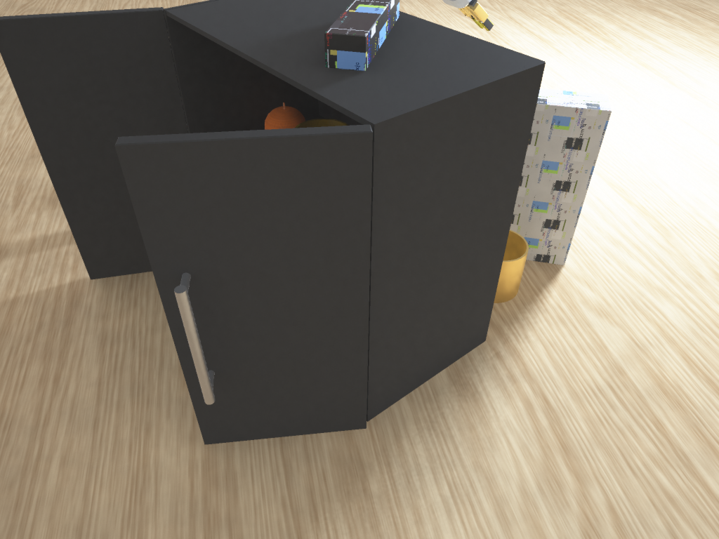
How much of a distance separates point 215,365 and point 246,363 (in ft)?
0.110

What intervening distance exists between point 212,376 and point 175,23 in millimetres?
453

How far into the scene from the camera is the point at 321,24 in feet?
2.205

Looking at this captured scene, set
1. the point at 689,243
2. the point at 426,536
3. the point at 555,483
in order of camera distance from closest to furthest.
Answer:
the point at 426,536 < the point at 555,483 < the point at 689,243

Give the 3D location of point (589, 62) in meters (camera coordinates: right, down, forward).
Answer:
(0.699, -0.629, 1.725)

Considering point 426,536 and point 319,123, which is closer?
point 426,536

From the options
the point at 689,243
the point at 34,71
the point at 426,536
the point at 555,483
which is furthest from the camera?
the point at 689,243

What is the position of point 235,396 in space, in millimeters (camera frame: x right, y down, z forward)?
(-143, 147, 652)

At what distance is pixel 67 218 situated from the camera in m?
0.863

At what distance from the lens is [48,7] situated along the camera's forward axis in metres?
2.140

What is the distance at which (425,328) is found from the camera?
70.5cm

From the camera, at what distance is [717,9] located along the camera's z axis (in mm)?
2162

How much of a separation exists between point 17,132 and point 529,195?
119.2 cm

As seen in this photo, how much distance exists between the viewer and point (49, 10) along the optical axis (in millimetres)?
2106

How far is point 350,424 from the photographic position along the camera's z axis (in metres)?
0.713

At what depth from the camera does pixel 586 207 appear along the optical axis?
1.120 metres

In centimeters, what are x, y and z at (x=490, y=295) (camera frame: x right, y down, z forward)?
(17.9, 3.5, 77.5)

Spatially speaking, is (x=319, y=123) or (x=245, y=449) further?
(x=319, y=123)

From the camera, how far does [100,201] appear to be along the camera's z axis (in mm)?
858

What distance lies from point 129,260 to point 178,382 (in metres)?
0.264

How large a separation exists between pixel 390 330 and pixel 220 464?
0.265 metres

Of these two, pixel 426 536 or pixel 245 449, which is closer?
pixel 426 536

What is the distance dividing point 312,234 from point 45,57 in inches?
18.49
